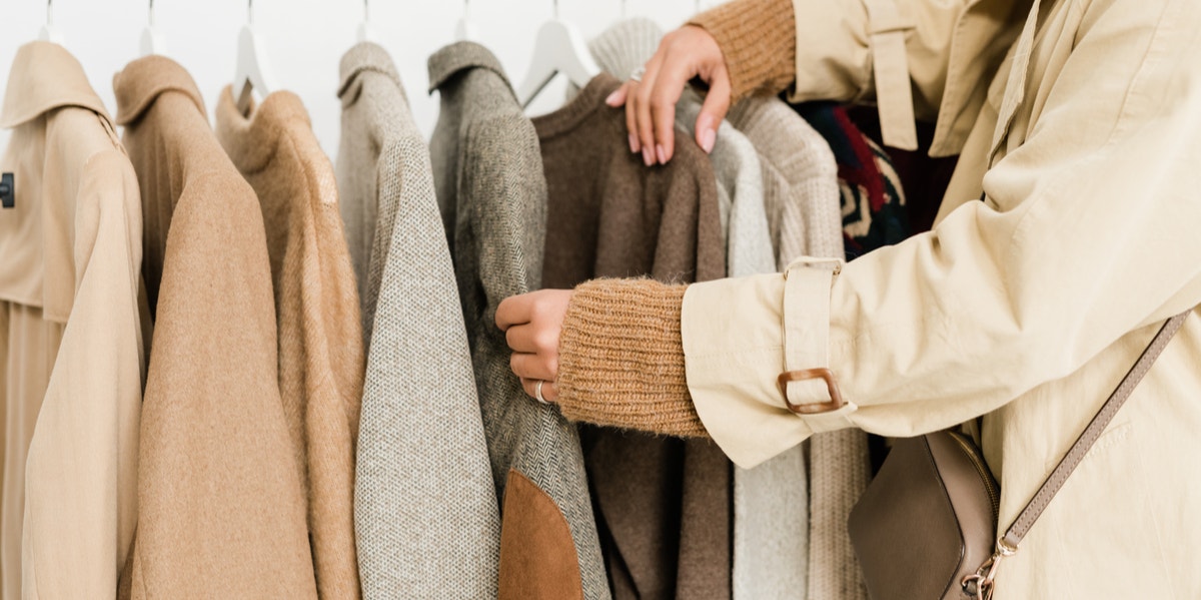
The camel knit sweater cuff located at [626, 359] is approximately 11.0 centimeters in width.
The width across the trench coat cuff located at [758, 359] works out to 12.4 centimeters.
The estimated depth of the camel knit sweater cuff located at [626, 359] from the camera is 81.8 centimeters.
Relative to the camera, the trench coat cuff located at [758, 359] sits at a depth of 78.4 centimeters.
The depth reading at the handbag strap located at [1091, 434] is 75.9 centimeters.
